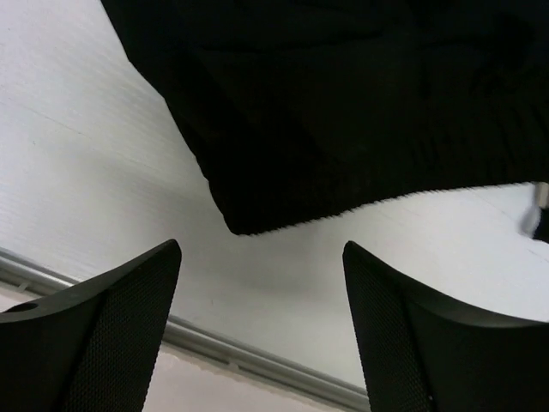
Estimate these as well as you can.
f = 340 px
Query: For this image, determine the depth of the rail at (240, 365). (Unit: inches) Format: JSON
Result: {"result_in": 9.4}
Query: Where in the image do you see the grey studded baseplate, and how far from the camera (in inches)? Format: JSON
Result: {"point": null, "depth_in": null}
